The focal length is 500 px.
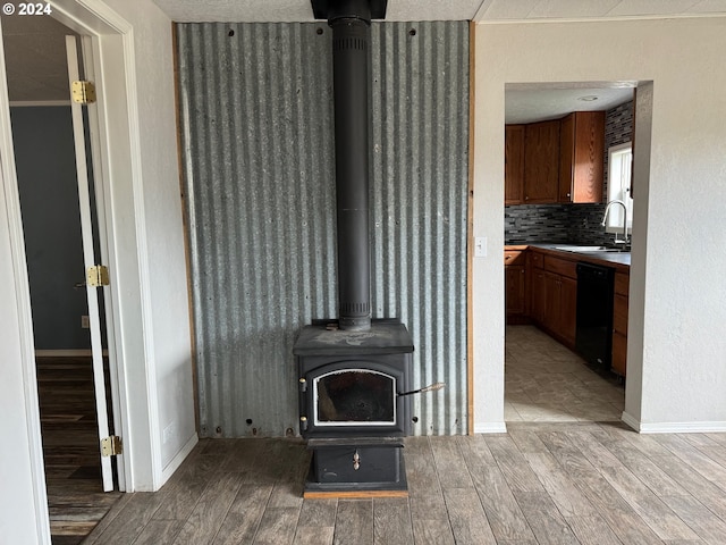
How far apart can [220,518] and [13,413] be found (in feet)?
3.49

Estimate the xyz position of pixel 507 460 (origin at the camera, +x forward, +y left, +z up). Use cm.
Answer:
(271, -79, -102)

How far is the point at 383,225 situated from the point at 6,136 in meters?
1.88

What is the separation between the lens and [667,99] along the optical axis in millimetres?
2842

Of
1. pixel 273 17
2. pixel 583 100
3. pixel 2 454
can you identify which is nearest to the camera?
pixel 2 454

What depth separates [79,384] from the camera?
4.03m

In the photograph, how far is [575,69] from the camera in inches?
112

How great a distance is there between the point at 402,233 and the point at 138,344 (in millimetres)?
1537

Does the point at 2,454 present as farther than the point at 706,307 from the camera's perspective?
No

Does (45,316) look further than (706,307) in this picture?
Yes

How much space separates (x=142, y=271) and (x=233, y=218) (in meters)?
0.71

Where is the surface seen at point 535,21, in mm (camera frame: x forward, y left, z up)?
(2789, -972, 1412)

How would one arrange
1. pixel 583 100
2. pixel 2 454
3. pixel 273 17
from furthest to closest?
pixel 583 100 → pixel 273 17 → pixel 2 454

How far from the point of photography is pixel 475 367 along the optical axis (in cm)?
303

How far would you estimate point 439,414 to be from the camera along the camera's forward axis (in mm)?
3020

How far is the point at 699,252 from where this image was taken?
291 centimetres

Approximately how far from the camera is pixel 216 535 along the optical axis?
2109mm

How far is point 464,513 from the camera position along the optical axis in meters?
2.23

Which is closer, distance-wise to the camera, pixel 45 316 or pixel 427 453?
pixel 427 453

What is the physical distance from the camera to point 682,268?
2920mm

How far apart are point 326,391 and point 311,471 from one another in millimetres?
468

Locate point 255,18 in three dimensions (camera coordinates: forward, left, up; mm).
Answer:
(2758, 596, 1408)

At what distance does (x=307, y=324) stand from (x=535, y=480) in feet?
4.89
